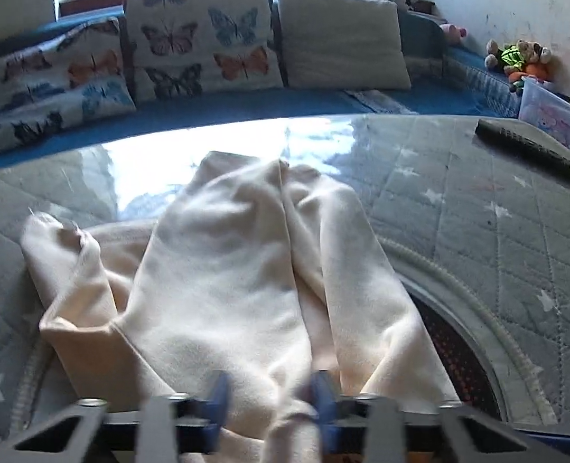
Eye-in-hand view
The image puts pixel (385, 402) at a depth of 94 mm.
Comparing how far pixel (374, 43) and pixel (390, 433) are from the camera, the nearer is pixel (390, 433).
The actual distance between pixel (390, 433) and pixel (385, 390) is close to 91 mm.
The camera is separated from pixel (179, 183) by 336 mm.
